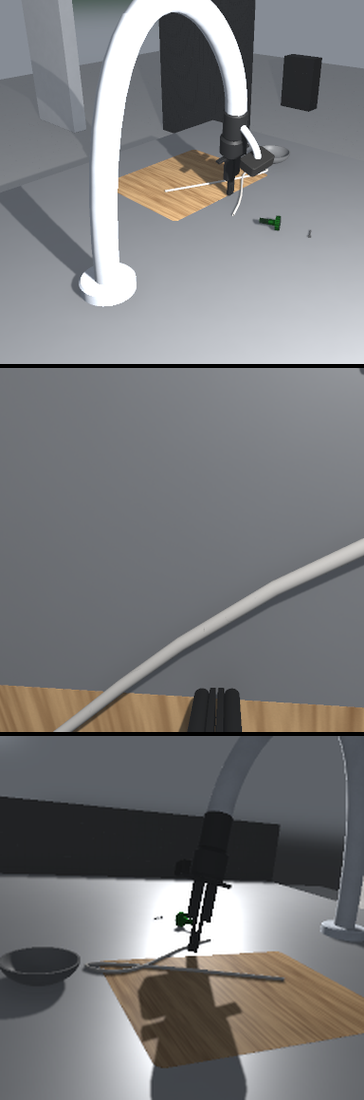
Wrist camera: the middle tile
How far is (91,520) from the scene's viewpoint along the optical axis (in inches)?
4.92

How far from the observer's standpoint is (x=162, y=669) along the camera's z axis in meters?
0.14

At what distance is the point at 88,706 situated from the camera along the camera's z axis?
147 mm

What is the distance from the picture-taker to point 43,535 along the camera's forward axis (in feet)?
0.44

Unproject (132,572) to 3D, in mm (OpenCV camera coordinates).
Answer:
(-17, 8, 126)

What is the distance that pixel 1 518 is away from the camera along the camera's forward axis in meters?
0.14

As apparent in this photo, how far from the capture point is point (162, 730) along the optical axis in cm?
14.5

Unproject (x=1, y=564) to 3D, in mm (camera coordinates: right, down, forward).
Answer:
(-66, 6, 143)

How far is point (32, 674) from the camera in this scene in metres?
0.16

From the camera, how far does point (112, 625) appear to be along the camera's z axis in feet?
0.45

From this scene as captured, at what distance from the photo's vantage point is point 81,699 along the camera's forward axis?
15.3 centimetres

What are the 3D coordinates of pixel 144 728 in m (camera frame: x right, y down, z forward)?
(-0.015, 0.074, 0.148)
